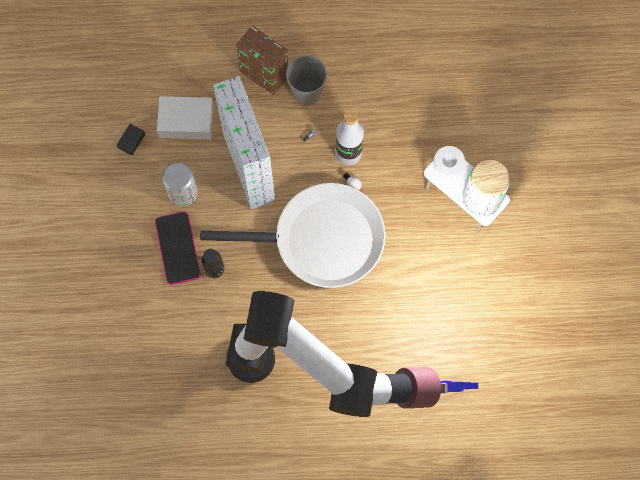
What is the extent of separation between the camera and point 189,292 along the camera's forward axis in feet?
9.205

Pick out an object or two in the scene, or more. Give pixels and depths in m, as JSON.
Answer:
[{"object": "jar", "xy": [486, 187], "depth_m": 2.608}, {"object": "box", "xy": [245, 142], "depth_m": 2.582}]

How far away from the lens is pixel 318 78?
290.6cm

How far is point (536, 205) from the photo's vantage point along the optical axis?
286.0 cm

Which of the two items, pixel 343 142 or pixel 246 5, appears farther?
pixel 246 5

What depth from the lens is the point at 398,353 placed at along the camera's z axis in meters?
2.769

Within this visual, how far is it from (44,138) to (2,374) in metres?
0.548

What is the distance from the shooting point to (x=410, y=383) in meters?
2.464

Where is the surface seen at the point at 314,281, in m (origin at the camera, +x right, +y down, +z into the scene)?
(-0.012, 0.091, 2.781)

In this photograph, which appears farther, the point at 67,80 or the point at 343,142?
the point at 67,80

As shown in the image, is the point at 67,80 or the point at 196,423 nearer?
the point at 196,423

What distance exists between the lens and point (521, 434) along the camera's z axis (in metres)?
2.721

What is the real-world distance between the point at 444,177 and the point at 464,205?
7.8cm

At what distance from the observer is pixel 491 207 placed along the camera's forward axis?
268.2cm

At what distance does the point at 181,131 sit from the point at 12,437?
76.5cm

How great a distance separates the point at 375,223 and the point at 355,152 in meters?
0.164

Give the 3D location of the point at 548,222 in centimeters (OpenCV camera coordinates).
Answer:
(51.3, -3.9, 285.0)

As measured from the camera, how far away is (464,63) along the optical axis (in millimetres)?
2954
